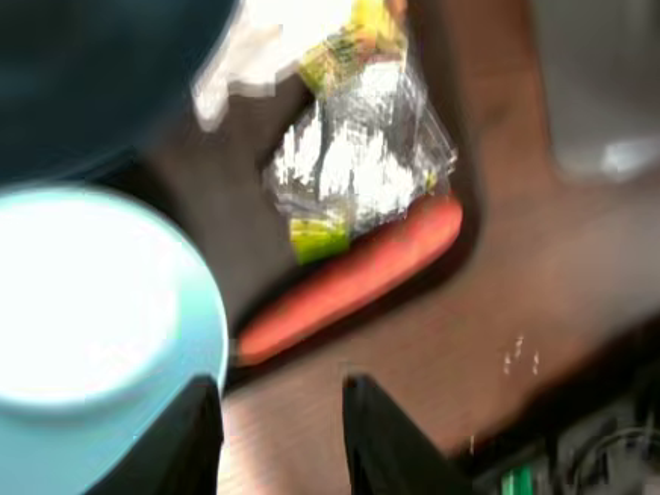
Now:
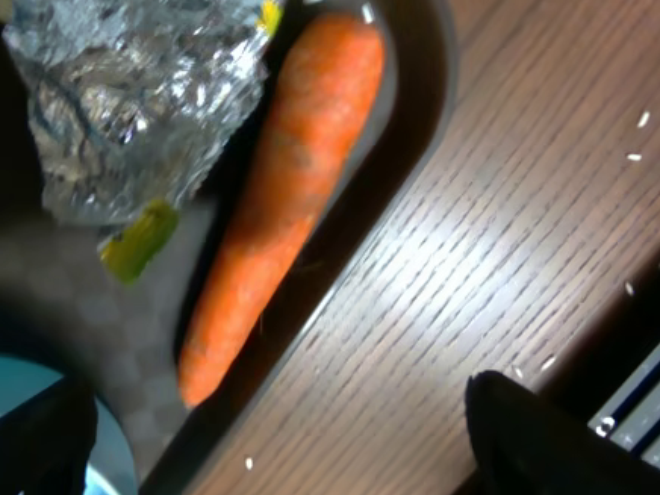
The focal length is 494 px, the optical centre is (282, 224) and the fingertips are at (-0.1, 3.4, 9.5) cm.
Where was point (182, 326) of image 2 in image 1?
[271, 296]
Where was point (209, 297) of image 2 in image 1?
[305, 290]
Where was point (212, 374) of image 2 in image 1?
[275, 337]
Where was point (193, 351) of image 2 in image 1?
[271, 317]
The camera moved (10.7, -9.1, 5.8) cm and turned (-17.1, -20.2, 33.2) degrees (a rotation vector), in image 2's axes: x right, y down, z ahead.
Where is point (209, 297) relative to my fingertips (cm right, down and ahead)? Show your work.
In image 1: (305, 290)
Lens distortion: small
With the camera's turn undone = (305, 290) rotated by (17.1, 20.2, -33.2) degrees = (475, 68)
Shift in x = 475 - 209 = 266 px
Pixels from centre = 475 - 282 = 193 px
Depth = (focal length * move right - pixels from centre * move ahead) / shift = (494 * 10.7 - 193 * 5.8) / 266 = (5285.8 - 1119.4) / 266 = 4166.4 / 266 = 15.7 cm
Right of the camera = (x - centre x) * depth / focal length = (209 - 282) * 15.7 / 494 = -2.3 cm
Down from the camera = (y - centre y) * depth / focal length = (297 - 224) * 15.7 / 494 = 2.3 cm
Offset = (right, down, depth) - fingertips = (-2.3, 2.3, 15.7) - (-0.1, 3.4, 9.5) = (-2.2, -1.1, 6.2) cm
If I closed now, would that point be between the fingertips? no
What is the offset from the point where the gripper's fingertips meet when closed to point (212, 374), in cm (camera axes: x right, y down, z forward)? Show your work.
In image 1: (275, 337)
Lens distortion: small
With the camera's turn undone = (275, 337) rotated by (17.1, 20.2, -33.2) degrees = (470, 130)
Shift in x = 470 - 212 = 258 px
Pixels from centre = 470 - 282 = 188 px
Depth = (focal length * move right - pixels from centre * move ahead) / shift = (494 * 10.7 - 188 * 5.8) / 258 = (5285.8 - 1090.4) / 258 = 4195.4 / 258 = 16.3 cm
Right of the camera = (x - centre x) * depth / focal length = (212 - 282) * 16.3 / 494 = -2.3 cm
Down from the camera = (y - centre y) * depth / focal length = (374 - 224) * 16.3 / 494 = 4.9 cm
Offset = (right, down, depth) - fingertips = (-2.3, 4.9, 16.3) - (-0.1, 3.4, 9.5) = (-2.2, 1.5, 6.8) cm
If I closed now, would that point be between the fingertips? no
